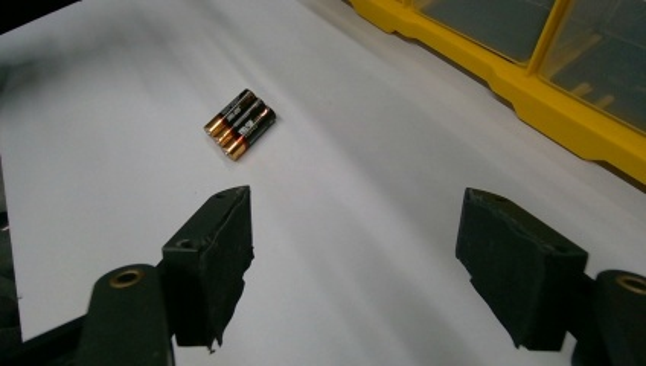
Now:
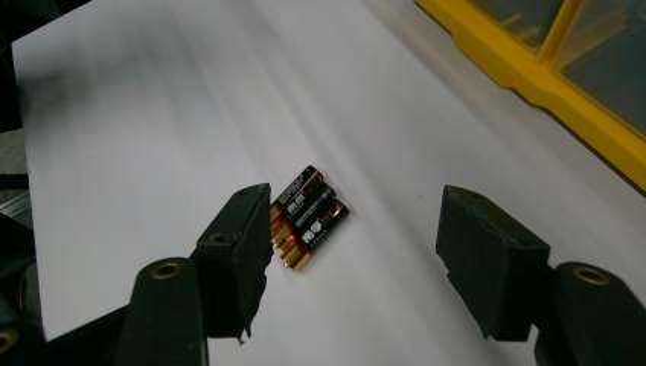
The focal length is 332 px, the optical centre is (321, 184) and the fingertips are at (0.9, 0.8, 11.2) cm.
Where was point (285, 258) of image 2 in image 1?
[226, 149]
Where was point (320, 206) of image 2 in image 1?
[252, 112]
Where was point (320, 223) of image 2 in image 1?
[252, 121]
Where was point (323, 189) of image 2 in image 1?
[254, 101]
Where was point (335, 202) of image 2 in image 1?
[264, 107]
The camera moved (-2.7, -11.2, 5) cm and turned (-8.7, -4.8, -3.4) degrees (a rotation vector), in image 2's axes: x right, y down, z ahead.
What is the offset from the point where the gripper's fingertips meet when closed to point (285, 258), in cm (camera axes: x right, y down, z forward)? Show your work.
Same point in image 1: (226, 149)
Lens distortion: small
Corrected for the turn = (226, 149) rotated by (8.7, 4.8, 3.4) degrees = (257, 93)
Disparity in y = 93 - 258 = -165 px
Pixels from centre = 93 - 184 = -91 px
Depth = (focal length * move down - pixels from centre * move ahead) / disparity = (332 * (-11.2) - (-91) * 5) / (-165) = (-3718.4 - (-455)) / (-165) = -3263.4 / (-165) = 19.8 cm
Right of the camera = (x - centre x) * depth / focal length = (285 - 321) * 19.8 / 332 = -2.1 cm
Down from the camera = (y - centre y) * depth / focal length = (258 - 184) * 19.8 / 332 = 4.4 cm
Offset = (right, down, depth) - fingertips = (-2.1, 4.4, 19.8) - (0.9, 0.8, 11.2) = (-3.0, 3.6, 8.6) cm
If I closed now, would that point be between the fingertips? no
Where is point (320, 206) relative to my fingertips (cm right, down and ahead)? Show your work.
Same point in image 1: (252, 112)
Lens distortion: small
Corrected for the turn = (252, 112) rotated by (8.7, 4.8, 3.4) degrees = (284, 55)
Disparity in y = 55 - 206 = -151 px
Pixels from centre = 55 - 184 = -129 px
Depth = (focal length * move down - pixels from centre * move ahead) / disparity = (332 * (-11.2) - (-129) * 5) / (-151) = (-3718.4 - (-645)) / (-151) = -3073.4 / (-151) = 20.4 cm
Right of the camera = (x - centre x) * depth / focal length = (320 - 321) * 20.4 / 332 = -0.1 cm
Down from the camera = (y - centre y) * depth / focal length = (206 - 184) * 20.4 / 332 = 1.4 cm
Offset = (right, down, depth) - fingertips = (-0.1, 1.4, 20.4) - (0.9, 0.8, 11.2) = (-1.0, 0.6, 9.2) cm
If I closed now, would that point be between the fingertips? no
